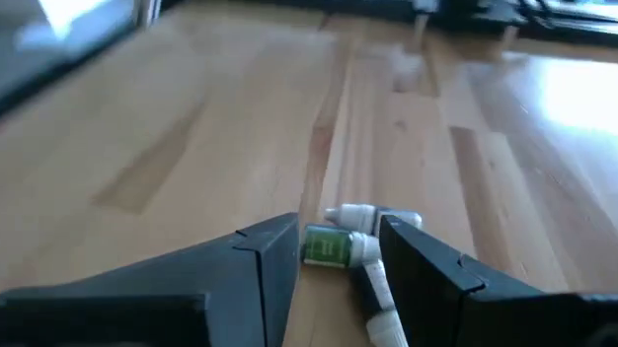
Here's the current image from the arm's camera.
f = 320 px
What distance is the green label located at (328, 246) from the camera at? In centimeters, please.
~15.3 centimeters
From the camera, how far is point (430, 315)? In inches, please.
~2.8 inches
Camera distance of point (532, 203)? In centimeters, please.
~19.9 centimeters
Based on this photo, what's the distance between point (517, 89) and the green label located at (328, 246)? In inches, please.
~10.7 inches
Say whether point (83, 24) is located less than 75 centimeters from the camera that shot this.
Yep
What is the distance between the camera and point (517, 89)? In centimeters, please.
~30.4 centimeters
